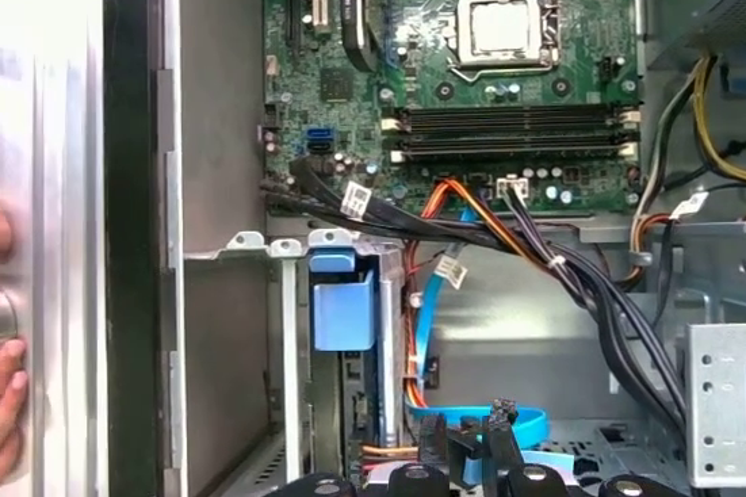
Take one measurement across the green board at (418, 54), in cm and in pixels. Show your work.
True span ≈ 24.3 cm
Edge pixels: (267, 54), (635, 54)
Apparent span = 635 - 267 = 368 px
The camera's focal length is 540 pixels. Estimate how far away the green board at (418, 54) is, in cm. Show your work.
Depth = focal length * true span / apparent span = 540 * 24.3 / 368 = 35.7 cm
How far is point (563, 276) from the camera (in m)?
0.287
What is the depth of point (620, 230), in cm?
34.9
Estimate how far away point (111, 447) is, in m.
0.196
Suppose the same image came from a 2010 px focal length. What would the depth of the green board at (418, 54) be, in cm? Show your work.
Depth = focal length * true span / apparent span = 2010 * 24.3 / 368 = 132.7 cm
